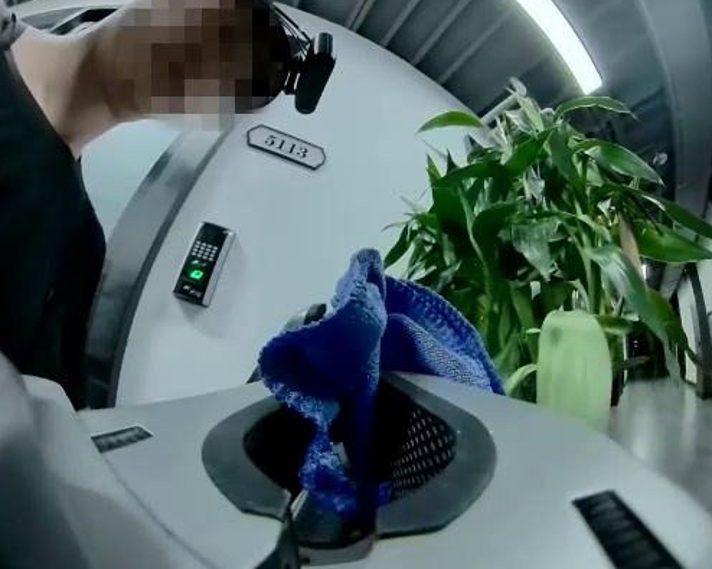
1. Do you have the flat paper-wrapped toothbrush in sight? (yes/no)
No
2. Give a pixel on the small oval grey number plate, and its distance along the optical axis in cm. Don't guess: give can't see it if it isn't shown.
[287, 149], 58.6 centimeters
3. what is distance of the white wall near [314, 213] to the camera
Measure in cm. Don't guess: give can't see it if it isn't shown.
58.7 centimeters
